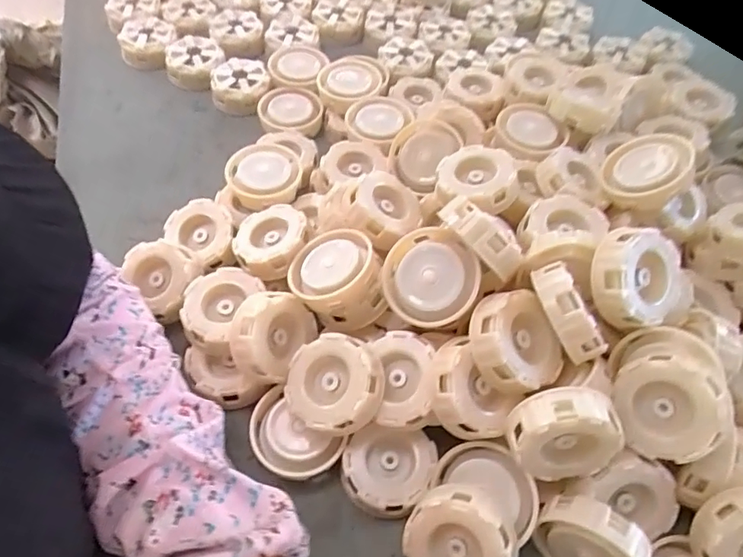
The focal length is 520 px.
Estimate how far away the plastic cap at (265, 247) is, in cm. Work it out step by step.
Edges: (289, 204), (250, 273)
Physical size ≈ 6.1 cm
Apparent size = √((289 - 250)² + (273 - 204)²) = 79 px
Distance from the camera = focal length · physical size / apparent size = 520 · 6.1 / 79 = 40.2 cm
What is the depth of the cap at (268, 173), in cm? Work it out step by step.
Edges: (224, 177), (302, 177)
Physical size ≈ 6.7 cm
Apparent size = 302 - 224 = 78 px
Distance from the camera = focal length · physical size / apparent size = 520 · 6.7 / 78 = 44.7 cm
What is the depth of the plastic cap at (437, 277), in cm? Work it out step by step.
Edges: (431, 226), (431, 329)
Physical size ≈ 6.7 cm
Apparent size = 329 - 226 = 103 px
Distance from the camera = focal length · physical size / apparent size = 520 · 6.7 / 103 = 33.8 cm
